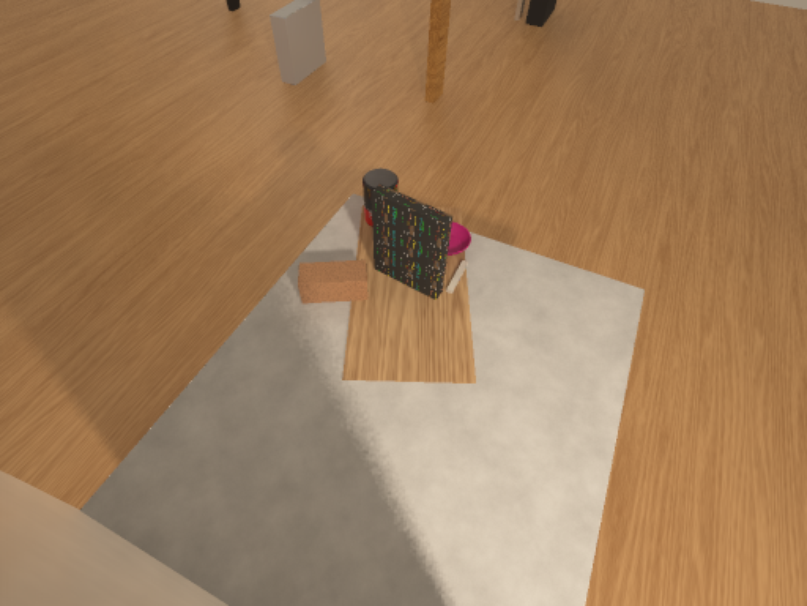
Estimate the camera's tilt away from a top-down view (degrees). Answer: 38 deg
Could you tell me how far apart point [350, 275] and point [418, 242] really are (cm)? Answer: 14.4 cm
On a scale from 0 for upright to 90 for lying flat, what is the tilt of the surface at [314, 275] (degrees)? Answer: 89 deg
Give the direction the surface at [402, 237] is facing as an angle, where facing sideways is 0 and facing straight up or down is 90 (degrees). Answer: 0 deg
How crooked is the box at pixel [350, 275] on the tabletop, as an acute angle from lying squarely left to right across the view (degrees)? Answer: 5 deg
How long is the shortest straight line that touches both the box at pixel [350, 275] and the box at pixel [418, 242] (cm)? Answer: 2.9 cm
